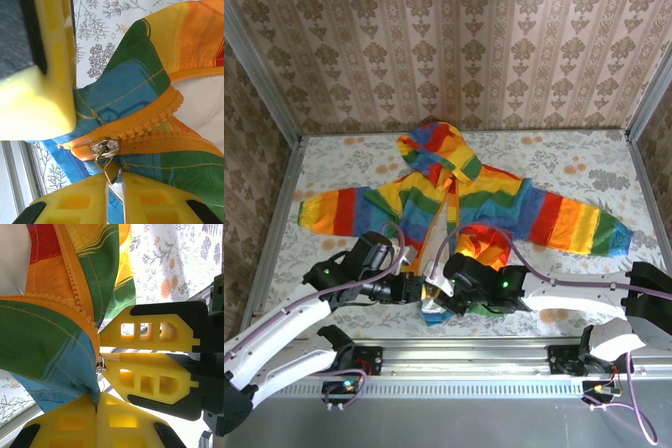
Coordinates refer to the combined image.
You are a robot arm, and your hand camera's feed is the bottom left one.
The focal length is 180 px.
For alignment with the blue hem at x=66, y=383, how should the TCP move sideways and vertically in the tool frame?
left: 0.015 metres and up: 0.016 metres
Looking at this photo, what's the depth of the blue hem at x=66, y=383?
0.083 metres
